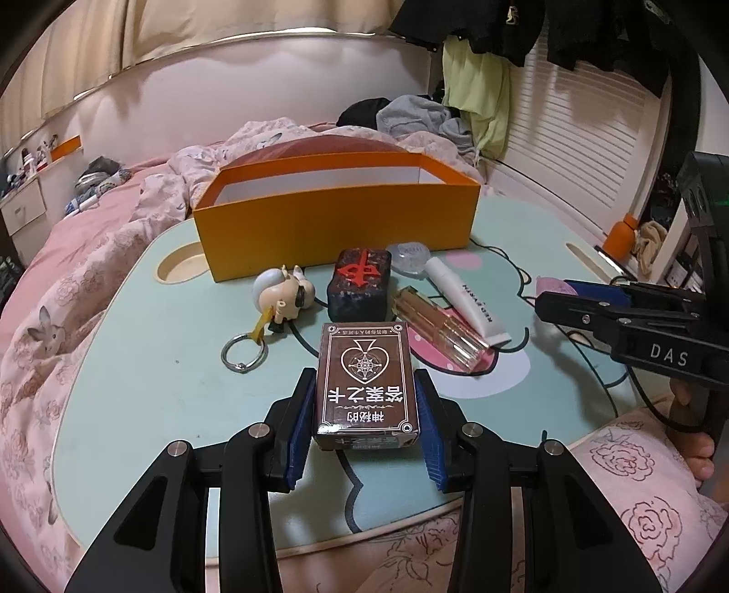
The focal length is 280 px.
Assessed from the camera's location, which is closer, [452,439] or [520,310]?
[452,439]

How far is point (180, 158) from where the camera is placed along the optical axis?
2.095 feet

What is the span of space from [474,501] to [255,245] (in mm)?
207

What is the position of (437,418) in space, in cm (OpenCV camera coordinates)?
(2.3, 3.5, 8.1)

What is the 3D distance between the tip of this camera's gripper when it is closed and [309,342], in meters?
0.051

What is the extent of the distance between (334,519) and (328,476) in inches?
0.83

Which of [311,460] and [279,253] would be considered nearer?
[311,460]

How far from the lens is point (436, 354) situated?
16.3cm

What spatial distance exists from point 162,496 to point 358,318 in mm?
143

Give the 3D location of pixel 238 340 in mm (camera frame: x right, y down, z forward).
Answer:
(-80, 22, 168)

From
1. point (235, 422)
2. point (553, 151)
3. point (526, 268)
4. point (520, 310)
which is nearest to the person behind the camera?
point (235, 422)

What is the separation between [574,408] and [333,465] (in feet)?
0.481

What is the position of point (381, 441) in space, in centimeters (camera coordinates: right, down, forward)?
(0.7, 5.0, 9.5)

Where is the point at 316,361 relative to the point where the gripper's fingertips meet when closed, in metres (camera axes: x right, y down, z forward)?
(-0.027, -0.002, 0.028)

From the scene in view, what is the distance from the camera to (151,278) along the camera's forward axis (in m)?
0.218

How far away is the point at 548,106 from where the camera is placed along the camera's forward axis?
56.4 centimetres

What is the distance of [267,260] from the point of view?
0.213 meters

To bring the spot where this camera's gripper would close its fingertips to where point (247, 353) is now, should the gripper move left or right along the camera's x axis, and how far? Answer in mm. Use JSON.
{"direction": "left", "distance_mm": 71}

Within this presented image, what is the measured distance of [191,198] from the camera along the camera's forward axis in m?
0.517

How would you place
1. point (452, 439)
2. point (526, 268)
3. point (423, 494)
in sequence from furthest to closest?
point (526, 268)
point (423, 494)
point (452, 439)

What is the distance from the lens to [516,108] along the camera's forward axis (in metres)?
0.689

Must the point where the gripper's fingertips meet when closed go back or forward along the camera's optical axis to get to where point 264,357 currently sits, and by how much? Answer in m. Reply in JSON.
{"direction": "forward", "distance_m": 0.028}

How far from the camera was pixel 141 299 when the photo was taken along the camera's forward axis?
0.642 feet

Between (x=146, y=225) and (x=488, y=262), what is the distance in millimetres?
523

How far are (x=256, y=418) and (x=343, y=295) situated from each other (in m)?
0.085

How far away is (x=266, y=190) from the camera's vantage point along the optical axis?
283mm
